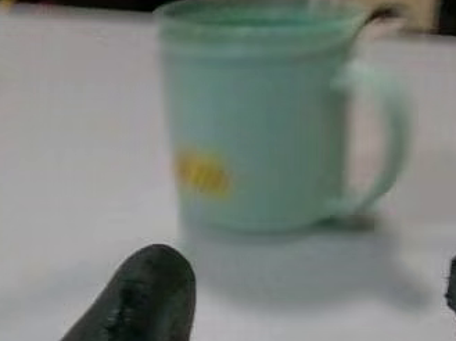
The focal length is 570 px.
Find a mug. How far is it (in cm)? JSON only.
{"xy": [262, 76], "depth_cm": 19.8}
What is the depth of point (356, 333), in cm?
18.5
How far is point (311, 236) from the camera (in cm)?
23.5
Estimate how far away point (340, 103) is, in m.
0.218
